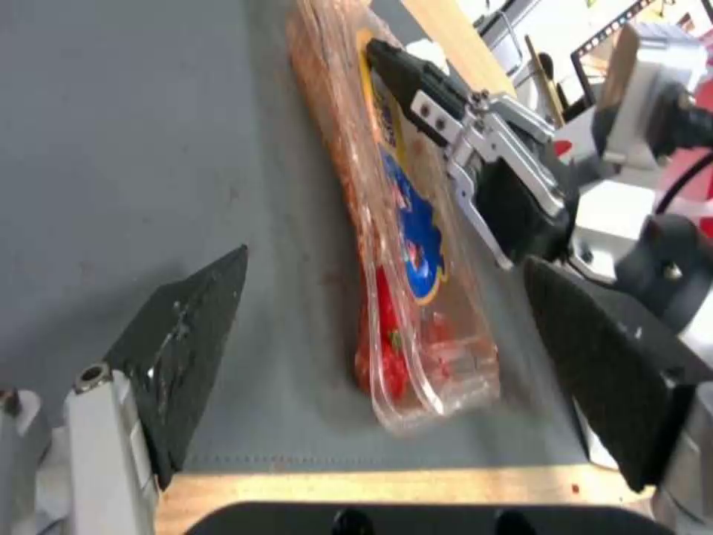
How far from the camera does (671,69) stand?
144 mm

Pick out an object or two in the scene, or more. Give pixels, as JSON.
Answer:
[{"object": "tray", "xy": [405, 261]}]

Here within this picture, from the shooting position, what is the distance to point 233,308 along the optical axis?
0.384ft

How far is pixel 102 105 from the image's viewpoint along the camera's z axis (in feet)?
0.426

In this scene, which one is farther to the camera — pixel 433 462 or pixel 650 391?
pixel 433 462

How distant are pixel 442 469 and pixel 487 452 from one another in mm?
58

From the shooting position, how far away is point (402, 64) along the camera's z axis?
190mm

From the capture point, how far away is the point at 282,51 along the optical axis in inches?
8.65

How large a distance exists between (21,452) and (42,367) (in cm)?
3.8

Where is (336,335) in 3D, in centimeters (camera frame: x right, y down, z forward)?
(-0.9, 2.5, 17.6)

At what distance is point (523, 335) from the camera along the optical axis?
0.358 meters

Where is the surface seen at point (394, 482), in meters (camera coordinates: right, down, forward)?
(0.019, 0.078, 0.174)

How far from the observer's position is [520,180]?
17.3 centimetres

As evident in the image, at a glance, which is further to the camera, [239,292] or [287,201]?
[287,201]

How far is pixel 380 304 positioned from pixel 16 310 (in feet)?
0.396

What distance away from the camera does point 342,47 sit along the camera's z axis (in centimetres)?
18.8

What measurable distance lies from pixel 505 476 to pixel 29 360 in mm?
265

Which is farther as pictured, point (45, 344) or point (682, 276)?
point (682, 276)
